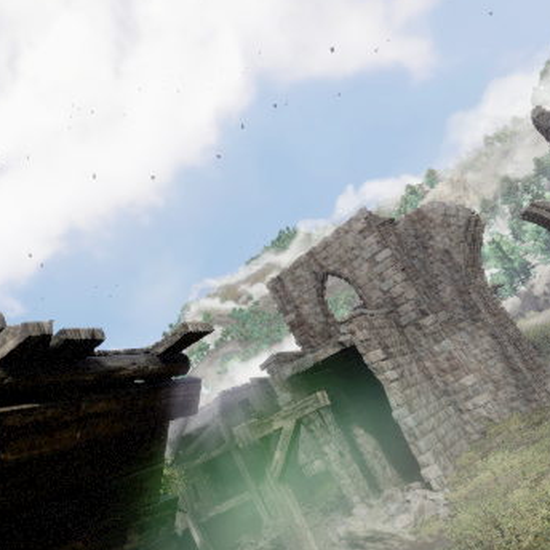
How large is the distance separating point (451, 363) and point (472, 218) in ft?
19.3

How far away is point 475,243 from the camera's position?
22.6 m

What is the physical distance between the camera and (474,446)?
20.3 m

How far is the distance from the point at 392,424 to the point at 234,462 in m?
10.4

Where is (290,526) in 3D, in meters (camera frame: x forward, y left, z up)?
(6.65, -0.19, -3.41)

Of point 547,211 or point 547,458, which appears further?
point 547,211

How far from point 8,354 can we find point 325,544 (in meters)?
17.5

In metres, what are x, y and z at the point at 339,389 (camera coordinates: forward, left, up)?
(22.66, -2.69, -5.12)

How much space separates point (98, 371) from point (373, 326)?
55.2 feet

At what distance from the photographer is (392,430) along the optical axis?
23.1 metres

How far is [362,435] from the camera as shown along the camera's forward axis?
21.7 m

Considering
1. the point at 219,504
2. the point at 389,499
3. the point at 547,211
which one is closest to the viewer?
the point at 389,499

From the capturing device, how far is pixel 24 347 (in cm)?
362

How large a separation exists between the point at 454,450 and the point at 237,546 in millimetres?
9954

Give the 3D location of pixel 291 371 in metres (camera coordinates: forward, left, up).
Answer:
(19.33, -0.54, -3.74)

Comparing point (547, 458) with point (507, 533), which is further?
point (547, 458)

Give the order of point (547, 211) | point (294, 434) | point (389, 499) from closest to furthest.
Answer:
point (294, 434), point (389, 499), point (547, 211)

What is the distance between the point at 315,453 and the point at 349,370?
35288 mm

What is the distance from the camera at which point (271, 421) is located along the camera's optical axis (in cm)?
689

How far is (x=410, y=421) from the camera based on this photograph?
57.7 ft

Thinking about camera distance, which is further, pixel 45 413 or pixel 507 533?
pixel 507 533

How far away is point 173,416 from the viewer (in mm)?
5785

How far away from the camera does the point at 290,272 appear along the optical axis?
1024 inches
